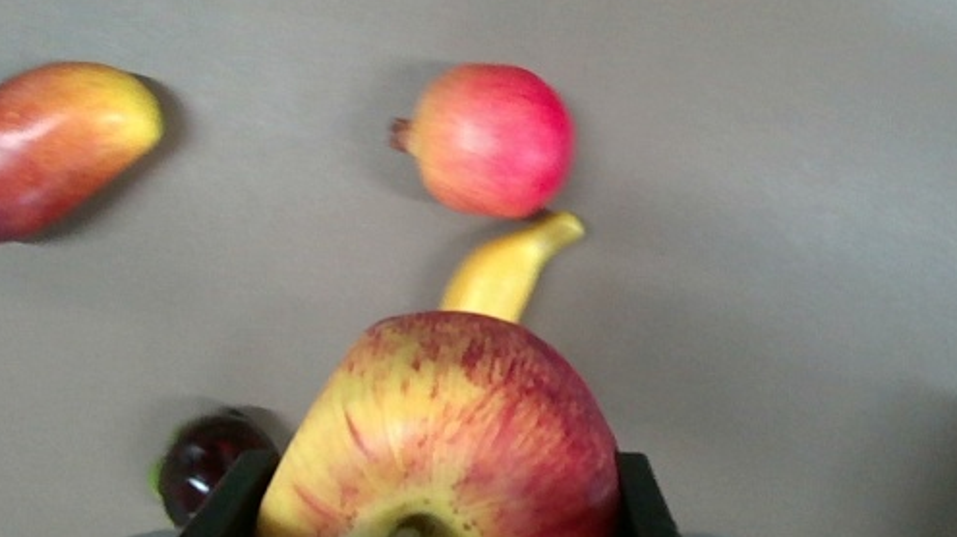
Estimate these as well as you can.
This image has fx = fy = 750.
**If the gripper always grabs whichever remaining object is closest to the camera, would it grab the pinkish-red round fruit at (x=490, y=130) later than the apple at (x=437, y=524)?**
Yes.

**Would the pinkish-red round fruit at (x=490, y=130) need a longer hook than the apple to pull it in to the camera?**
Yes.

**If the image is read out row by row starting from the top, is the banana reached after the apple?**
No.

